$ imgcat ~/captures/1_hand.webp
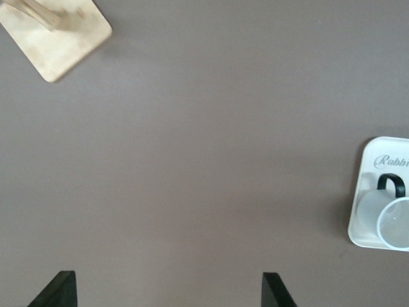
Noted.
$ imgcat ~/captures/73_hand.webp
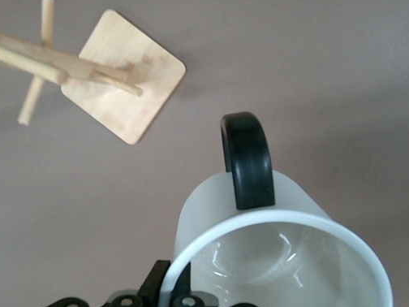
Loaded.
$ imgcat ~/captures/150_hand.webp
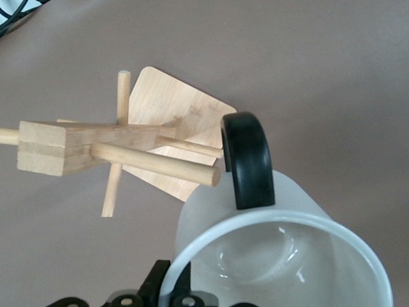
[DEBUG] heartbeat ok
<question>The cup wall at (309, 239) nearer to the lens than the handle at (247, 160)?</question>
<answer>no</answer>
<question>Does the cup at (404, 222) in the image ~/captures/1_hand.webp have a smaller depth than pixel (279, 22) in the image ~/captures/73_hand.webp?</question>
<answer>no</answer>
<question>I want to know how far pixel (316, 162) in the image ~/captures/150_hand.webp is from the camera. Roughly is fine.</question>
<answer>0.48 m</answer>
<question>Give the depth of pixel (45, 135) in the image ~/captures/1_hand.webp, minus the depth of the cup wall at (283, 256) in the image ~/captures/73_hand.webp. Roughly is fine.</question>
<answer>0.41 m</answer>
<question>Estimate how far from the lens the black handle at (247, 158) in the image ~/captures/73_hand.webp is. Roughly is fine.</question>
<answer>0.13 m</answer>
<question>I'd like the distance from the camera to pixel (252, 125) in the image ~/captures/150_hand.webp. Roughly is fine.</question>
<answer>0.13 m</answer>
